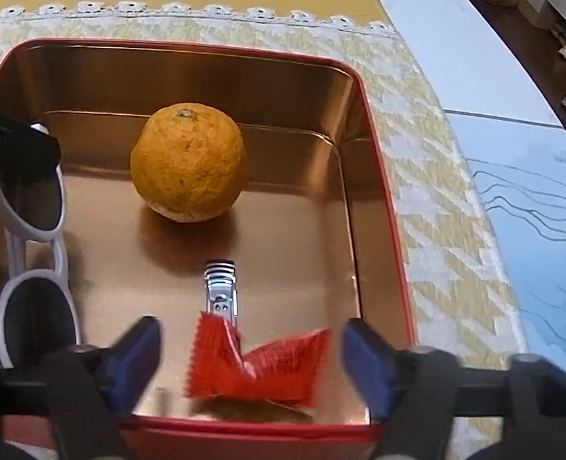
The spot at pixel (166, 117) and the spot at pixel (128, 125): how much farther off is the second one?
Estimated 0.061 m.
How far does the camera sit from the spot at pixel (463, 135)?
I'd say 0.328 m.
How far is it from the spot at pixel (175, 251) over to the spot at pixel (463, 135)?
Straight line: 0.219 m.
closest to cam between the spot at pixel (493, 346) and the spot at pixel (244, 111)?
That's the spot at pixel (493, 346).
